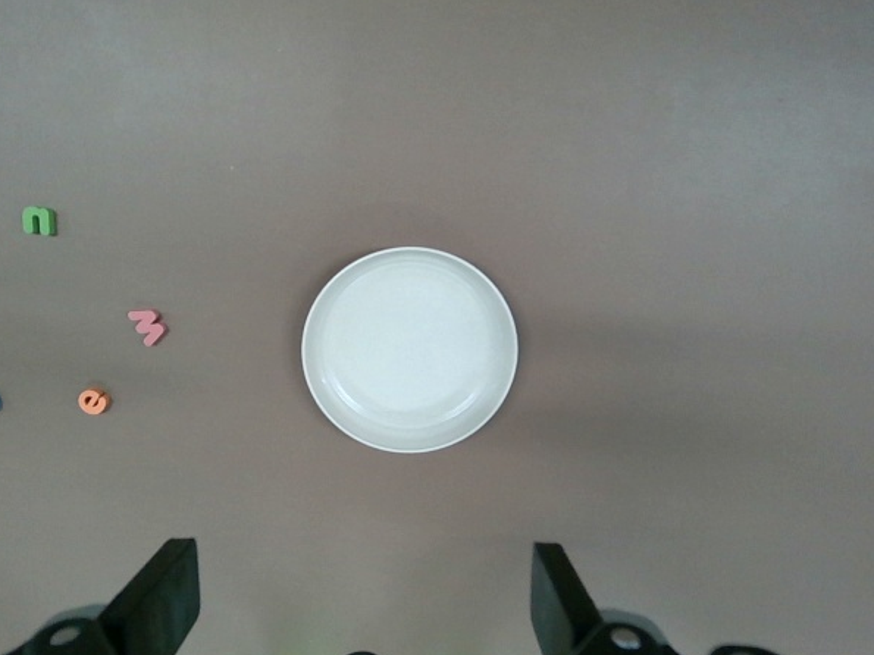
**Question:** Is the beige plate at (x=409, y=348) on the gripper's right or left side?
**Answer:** Confirmed: right.

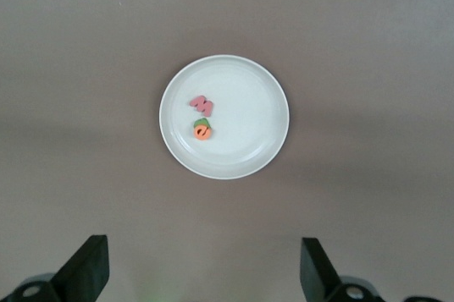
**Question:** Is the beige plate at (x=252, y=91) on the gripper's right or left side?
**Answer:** Confirmed: right.

